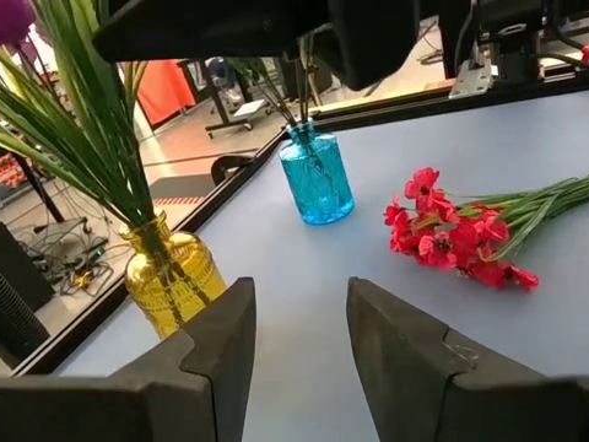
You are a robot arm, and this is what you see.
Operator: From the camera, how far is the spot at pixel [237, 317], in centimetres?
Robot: Roughly 7.9 centimetres.
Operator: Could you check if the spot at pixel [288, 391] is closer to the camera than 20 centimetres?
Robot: No.
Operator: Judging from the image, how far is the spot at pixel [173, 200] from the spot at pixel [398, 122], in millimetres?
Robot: Roughly 2695 millimetres.
